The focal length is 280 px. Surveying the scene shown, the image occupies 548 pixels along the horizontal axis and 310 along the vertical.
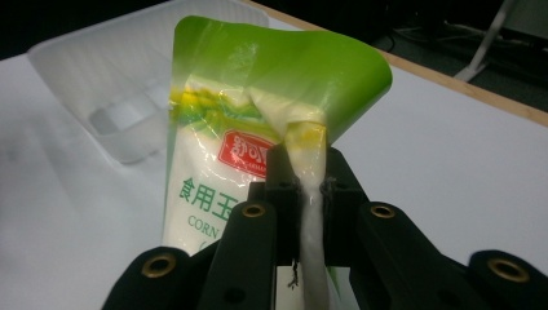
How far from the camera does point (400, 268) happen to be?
51 millimetres

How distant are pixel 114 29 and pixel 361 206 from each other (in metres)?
0.384

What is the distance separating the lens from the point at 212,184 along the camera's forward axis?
0.125m

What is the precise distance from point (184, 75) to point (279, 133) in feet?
0.206

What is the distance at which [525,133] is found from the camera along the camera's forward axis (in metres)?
0.308

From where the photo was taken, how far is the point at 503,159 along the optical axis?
11.26 inches

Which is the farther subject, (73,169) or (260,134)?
(73,169)

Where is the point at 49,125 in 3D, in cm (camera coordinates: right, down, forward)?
(-28.0, -3.6, 34.8)

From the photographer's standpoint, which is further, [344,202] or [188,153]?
[188,153]

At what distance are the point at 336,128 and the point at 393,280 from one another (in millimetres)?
59

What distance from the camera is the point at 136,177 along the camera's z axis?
0.288 m

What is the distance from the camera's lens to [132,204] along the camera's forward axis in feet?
0.872

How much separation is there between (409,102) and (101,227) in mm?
366

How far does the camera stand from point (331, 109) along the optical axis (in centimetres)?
9.8

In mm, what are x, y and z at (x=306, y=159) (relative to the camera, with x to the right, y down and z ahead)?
(11, 2, 90)

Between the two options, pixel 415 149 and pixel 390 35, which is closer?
pixel 415 149

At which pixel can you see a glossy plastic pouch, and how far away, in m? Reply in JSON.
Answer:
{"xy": [257, 115], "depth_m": 0.111}

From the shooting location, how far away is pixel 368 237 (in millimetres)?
64
